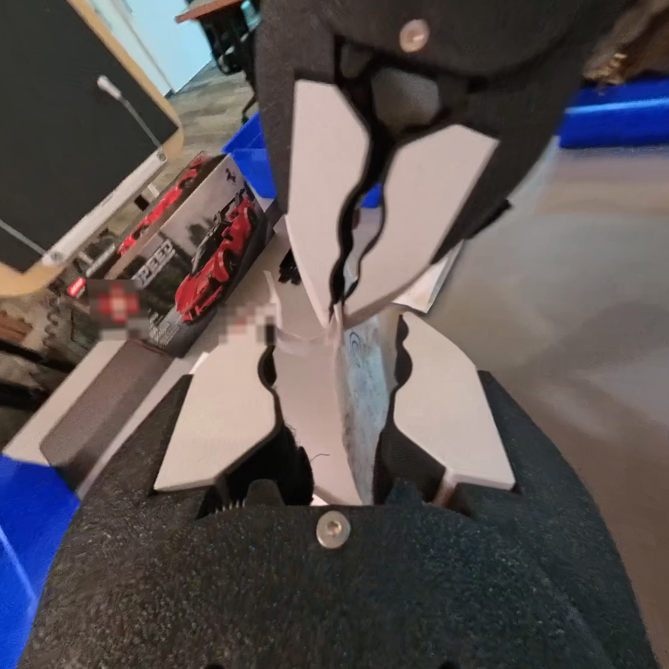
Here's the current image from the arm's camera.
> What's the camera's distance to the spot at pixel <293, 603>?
About 4.2 centimetres from the camera.
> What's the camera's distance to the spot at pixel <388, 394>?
About 29.9 centimetres from the camera.
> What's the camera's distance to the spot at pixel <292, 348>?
About 35.4 centimetres from the camera.
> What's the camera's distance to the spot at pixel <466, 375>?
About 8.9 centimetres from the camera.
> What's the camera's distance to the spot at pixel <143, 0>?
About 339.1 centimetres from the camera.
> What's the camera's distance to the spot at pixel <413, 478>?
About 7.0 centimetres from the camera.
